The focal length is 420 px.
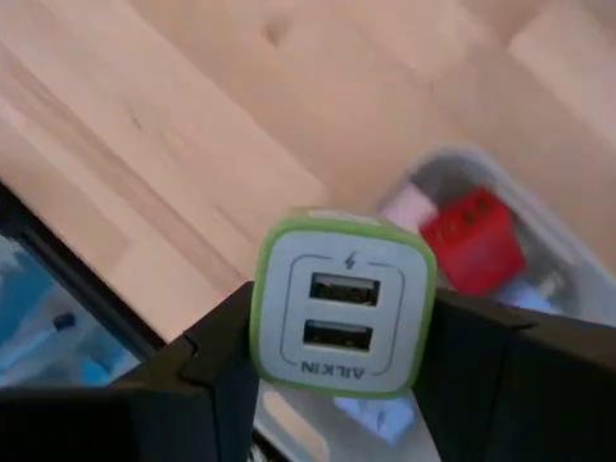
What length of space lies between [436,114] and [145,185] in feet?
0.727

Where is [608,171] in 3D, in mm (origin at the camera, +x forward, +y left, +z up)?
(267, -189, 38)

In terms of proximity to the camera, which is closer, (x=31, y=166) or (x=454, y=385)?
(x=454, y=385)

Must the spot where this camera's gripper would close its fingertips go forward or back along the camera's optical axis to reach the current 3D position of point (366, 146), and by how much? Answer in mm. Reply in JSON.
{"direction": "forward", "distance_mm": 180}

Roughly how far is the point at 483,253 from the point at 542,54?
132mm

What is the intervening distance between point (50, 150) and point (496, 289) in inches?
13.75

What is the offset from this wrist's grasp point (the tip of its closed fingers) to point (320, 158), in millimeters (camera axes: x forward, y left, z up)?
(187, -2, 69)

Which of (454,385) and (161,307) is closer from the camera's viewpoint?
(454,385)

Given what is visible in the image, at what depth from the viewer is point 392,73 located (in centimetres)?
27.8

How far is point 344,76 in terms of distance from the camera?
0.930 feet

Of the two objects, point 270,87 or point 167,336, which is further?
point 167,336

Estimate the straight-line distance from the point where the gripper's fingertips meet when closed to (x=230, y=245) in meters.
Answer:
0.221

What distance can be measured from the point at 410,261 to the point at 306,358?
0.082ft

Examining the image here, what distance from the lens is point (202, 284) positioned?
33.1 centimetres

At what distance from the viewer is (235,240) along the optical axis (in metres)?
0.319

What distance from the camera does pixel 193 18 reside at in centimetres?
29.3

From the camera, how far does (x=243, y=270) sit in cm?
32.3

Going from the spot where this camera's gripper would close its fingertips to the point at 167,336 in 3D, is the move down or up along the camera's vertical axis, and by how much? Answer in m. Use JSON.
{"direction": "down", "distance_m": 0.071}

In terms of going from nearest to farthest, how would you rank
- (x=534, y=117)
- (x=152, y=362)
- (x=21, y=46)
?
(x=152, y=362)
(x=534, y=117)
(x=21, y=46)

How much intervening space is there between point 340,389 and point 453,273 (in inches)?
7.43

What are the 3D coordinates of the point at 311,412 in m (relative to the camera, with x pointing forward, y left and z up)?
(0.287, -0.002, -0.125)

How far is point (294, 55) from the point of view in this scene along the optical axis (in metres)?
0.286

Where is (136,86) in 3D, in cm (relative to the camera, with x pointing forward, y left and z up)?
(31.0, 13.0, 10.9)

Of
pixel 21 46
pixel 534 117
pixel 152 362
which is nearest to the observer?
pixel 152 362

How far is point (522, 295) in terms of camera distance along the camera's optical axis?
0.806ft

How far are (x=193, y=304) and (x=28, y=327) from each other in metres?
0.165

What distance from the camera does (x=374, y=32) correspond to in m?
0.275
